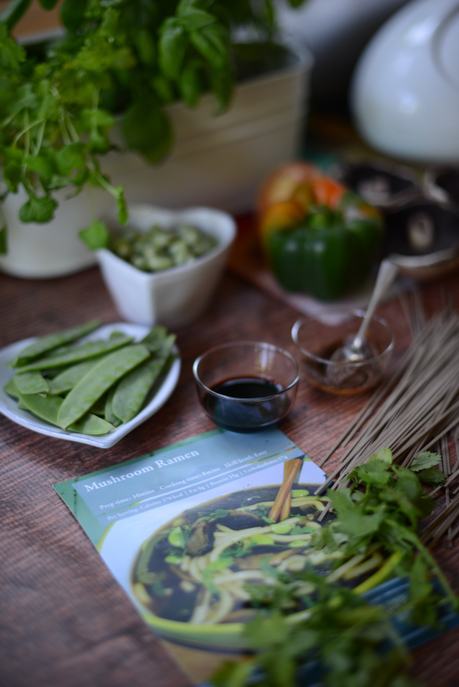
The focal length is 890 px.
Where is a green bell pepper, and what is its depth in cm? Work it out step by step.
Pixel: (325, 251)
Endpoints: (271, 266), (381, 235)
Size in pixels = sqrt((381 - 271)^2 + (266 - 235)^2) = 114 px
Actual size ≈ 9.8 cm
Distance from the camera = focal length * actual size / size in pixels = 890 * 9.8 / 114 = 76.5 cm
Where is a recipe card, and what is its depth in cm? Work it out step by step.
Pixel: (198, 533)
Endpoints: (132, 601), (291, 442)
Size in pixels = sqrt((291 - 132)^2 + (601 - 442)^2) = 225 px
Actual size ≈ 14.3 cm
Distance from the camera = focal length * actual size / size in pixels = 890 * 14.3 / 225 = 56.6 cm
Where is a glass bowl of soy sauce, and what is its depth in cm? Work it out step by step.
Pixel: (247, 384)
Endpoints: (196, 383), (297, 384)
Size in pixels = sqrt((297 - 196)^2 + (384 - 383)^2) = 101 px
Actual size ≈ 7.3 cm
Distance from the camera = focal length * actual size / size in pixels = 890 * 7.3 / 101 = 64.3 cm
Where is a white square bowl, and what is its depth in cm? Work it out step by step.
Pixel: (171, 283)
Endpoints: (120, 315), (227, 214)
Size in pixels = sqrt((227 - 120)^2 + (315 - 214)^2) = 147 px
Actual size ≈ 11.9 cm
Distance from the camera = focal length * actual size / size in pixels = 890 * 11.9 / 147 = 72.0 cm
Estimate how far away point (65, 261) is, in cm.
79.3
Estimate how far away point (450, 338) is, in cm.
70.8
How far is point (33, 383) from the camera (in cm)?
62.9
